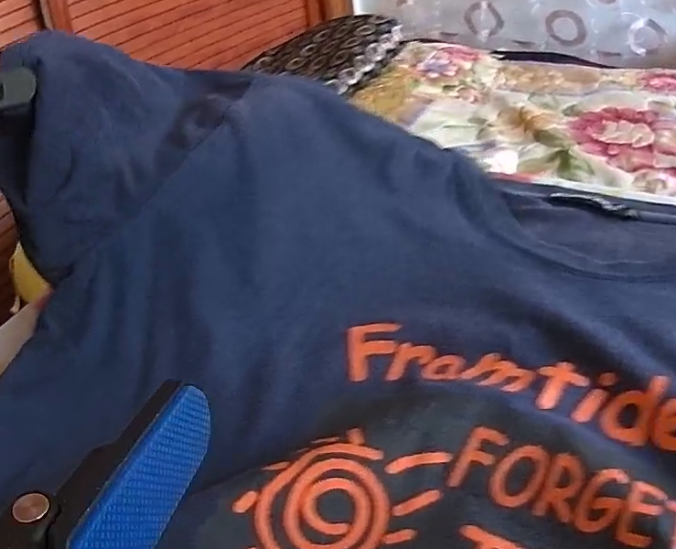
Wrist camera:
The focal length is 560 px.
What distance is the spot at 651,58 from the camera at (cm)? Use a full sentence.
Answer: The camera is separated from the spot at 651,58 by 166.5 centimetres.
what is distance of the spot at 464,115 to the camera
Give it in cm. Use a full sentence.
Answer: Measured from the camera, the spot at 464,115 is 112.0 centimetres away.
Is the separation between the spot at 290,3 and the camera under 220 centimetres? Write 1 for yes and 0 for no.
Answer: 1
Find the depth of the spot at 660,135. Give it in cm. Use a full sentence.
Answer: The z-distance from the camera to the spot at 660,135 is 92.1 centimetres.
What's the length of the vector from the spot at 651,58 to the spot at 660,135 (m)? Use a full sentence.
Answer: The distance separating the spot at 651,58 and the spot at 660,135 is roughly 1.017 metres.
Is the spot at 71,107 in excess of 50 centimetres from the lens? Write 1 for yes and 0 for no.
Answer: 0
